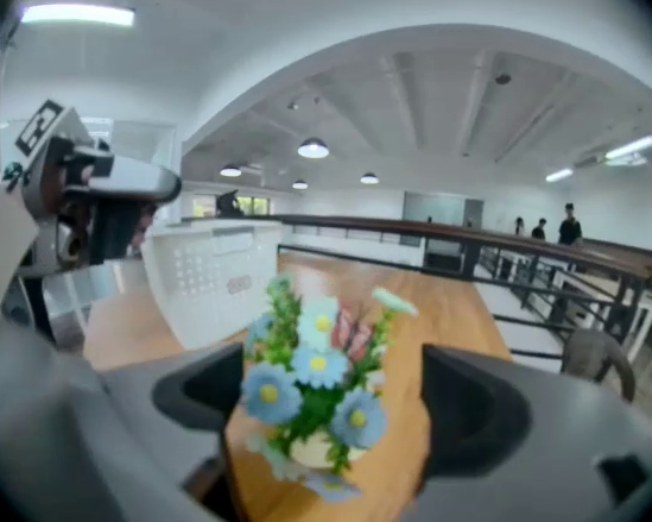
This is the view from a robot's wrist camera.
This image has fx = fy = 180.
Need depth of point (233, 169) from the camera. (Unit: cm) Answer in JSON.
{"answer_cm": 435.5}

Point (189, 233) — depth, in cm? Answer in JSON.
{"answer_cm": 23.4}

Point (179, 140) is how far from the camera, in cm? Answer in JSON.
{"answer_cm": 198.6}

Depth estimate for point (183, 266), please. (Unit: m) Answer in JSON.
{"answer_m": 0.241}

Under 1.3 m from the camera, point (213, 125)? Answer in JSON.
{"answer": false}

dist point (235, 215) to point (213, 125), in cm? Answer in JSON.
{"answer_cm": 159.2}

